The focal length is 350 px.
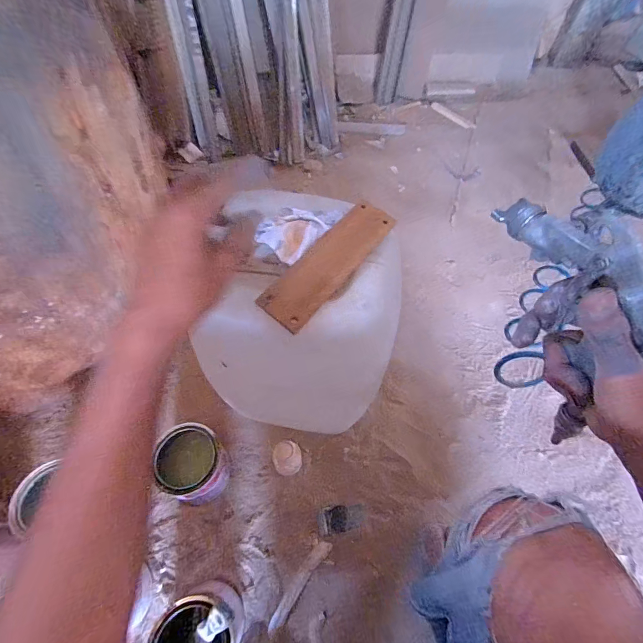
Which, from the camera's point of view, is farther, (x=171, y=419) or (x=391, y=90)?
(x=391, y=90)

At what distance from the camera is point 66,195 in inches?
19.35

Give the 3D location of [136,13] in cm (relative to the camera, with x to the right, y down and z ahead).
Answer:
(-42.8, -71.3, 80.2)

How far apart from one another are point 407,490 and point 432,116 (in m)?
1.144

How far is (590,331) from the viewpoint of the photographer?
222 mm

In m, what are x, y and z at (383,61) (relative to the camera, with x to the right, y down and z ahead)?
(0.198, -0.826, 1.104)

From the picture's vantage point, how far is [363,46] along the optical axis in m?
1.086

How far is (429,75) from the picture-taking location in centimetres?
114.5

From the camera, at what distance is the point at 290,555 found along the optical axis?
0.602 m

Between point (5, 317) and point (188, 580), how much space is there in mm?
488

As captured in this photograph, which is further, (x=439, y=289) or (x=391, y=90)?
(x=391, y=90)

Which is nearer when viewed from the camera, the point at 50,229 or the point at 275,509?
the point at 50,229

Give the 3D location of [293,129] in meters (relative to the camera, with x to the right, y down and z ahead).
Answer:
(-0.080, -0.552, 0.997)

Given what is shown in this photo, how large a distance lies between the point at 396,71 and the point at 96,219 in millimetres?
1043

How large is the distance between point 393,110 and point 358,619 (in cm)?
133.1

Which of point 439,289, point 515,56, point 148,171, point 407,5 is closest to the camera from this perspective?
point 148,171

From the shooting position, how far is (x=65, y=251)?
525mm

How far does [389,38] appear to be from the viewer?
3.514 ft

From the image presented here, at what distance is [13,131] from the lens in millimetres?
396

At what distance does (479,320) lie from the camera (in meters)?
0.825

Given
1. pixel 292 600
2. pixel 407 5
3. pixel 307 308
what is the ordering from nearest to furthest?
pixel 307 308
pixel 292 600
pixel 407 5

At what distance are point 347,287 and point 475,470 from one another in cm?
50.1

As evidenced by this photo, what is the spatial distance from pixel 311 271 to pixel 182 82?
0.871 metres
